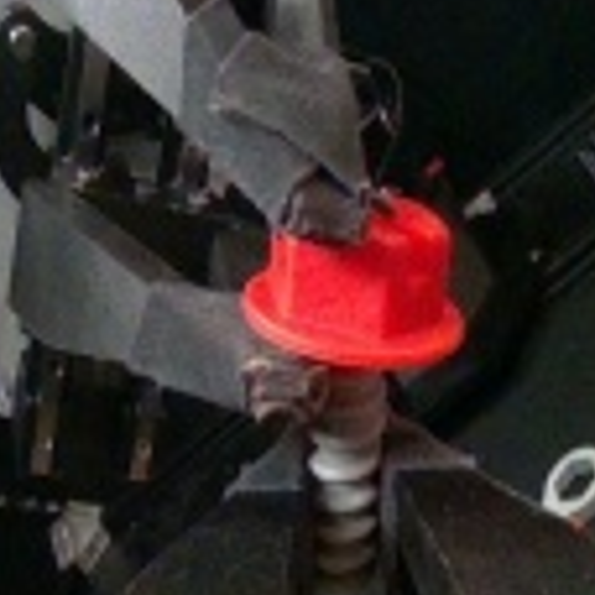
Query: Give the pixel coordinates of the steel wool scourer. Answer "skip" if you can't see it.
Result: skip
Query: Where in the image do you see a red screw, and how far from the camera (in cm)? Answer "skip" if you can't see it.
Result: (x=347, y=294), 10.1cm
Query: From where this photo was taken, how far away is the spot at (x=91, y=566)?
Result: about 87.7cm
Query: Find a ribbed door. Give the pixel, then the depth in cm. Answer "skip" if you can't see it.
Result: skip
